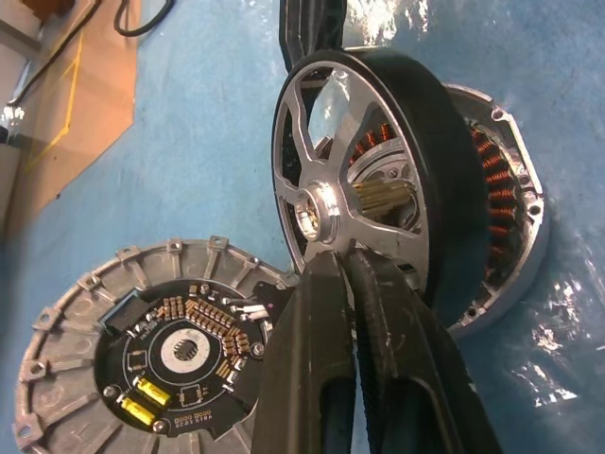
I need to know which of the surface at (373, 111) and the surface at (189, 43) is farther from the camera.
The surface at (189, 43).
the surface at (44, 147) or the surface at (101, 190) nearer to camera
The surface at (101, 190).
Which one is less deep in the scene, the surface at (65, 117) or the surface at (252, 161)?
The surface at (252, 161).
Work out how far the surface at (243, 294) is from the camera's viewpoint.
13.1 centimetres.
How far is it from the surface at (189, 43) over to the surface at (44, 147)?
27.9 centimetres.
